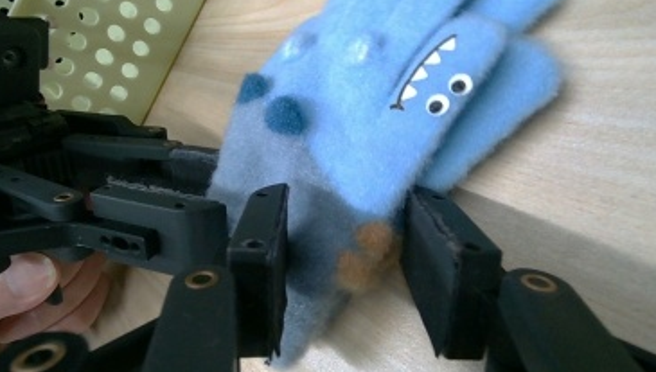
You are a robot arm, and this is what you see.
Estimate the true distance between the spot at 310,221 and the spot at 317,178.
16 mm
Given the spot at 60,17 and the spot at 180,288, return the one farther from the camera.
The spot at 60,17
What's the distance to the spot at 196,245 from the camera position?
110 mm
Compute the depth of the spot at 493,18 in camera coordinates.
110 mm
How far off is the spot at 437,354 from whoever took this picture?
75 mm
Camera distance of the spot at 317,178?
120 mm
